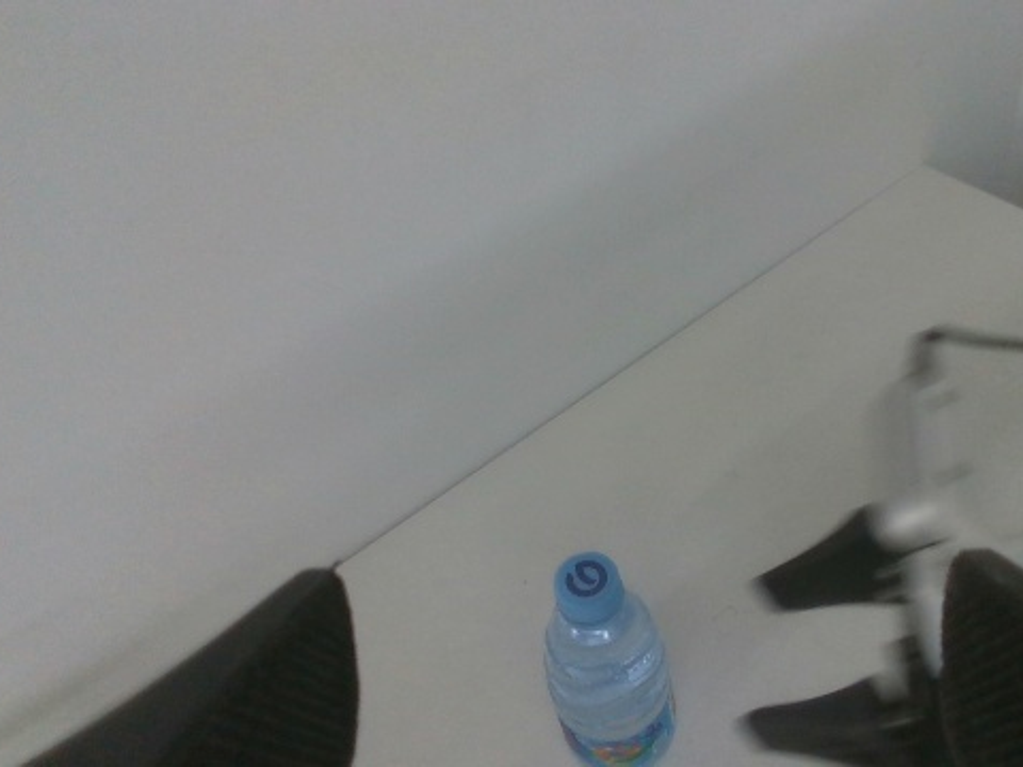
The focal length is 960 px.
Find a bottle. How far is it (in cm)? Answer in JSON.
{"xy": [614, 687], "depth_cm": 47.9}
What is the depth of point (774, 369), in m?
0.75
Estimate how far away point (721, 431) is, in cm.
71.9
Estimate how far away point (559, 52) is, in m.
0.56
